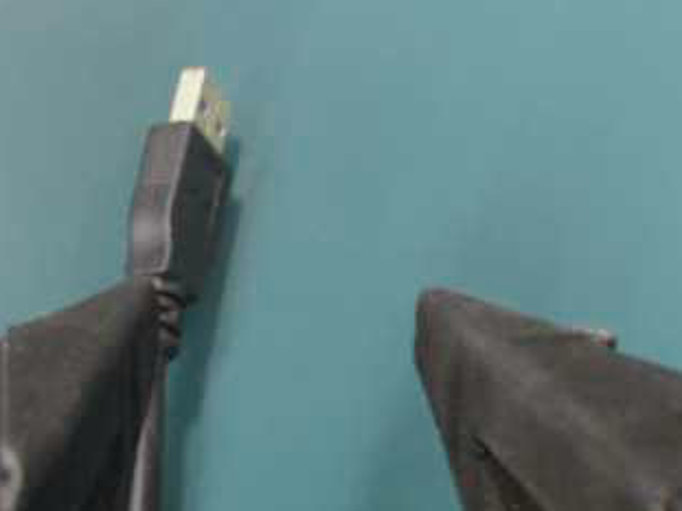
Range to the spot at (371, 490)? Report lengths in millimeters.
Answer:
220mm
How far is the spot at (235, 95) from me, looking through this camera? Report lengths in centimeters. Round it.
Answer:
25cm
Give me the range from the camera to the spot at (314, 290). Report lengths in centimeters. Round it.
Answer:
24cm
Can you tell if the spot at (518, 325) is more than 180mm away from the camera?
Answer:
No
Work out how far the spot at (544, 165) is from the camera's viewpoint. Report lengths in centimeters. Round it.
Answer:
26cm
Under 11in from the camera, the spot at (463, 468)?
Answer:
Yes
